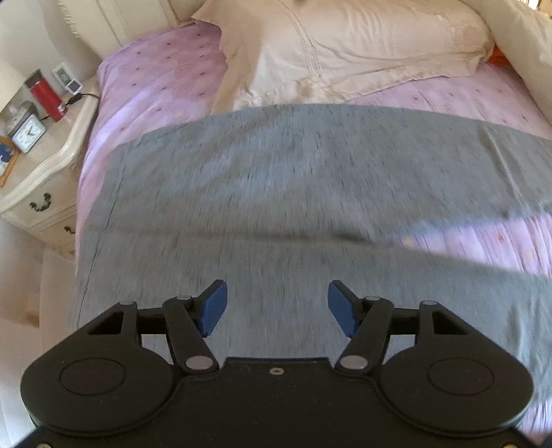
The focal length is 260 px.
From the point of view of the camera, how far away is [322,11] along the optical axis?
28.7 cm

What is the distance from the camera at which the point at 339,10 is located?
0.288 metres

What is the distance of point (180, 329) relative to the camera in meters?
0.073

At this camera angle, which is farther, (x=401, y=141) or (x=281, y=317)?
(x=401, y=141)

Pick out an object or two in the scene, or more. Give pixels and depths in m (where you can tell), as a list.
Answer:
- red bottle (45, 96)
- white nightstand (40, 164)
- clock (28, 133)
- purple bed sheet (152, 73): 0.453 m
- cream pillow (363, 49): 0.310 m

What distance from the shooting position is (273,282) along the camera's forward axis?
0.218m

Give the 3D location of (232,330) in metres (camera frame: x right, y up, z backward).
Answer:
(-0.038, -0.093, -0.209)

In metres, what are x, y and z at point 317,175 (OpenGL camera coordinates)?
(0.043, 0.051, -0.263)

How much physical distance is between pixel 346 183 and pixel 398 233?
0.241ft

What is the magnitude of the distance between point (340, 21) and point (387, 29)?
82mm

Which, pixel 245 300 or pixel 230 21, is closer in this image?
pixel 245 300

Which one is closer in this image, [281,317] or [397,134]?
[281,317]

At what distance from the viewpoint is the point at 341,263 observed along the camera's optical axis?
0.213 m

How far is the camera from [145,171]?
310mm

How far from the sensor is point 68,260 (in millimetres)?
806

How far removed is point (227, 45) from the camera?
0.384m

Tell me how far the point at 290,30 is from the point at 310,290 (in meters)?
0.335

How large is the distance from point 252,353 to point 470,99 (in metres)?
0.477
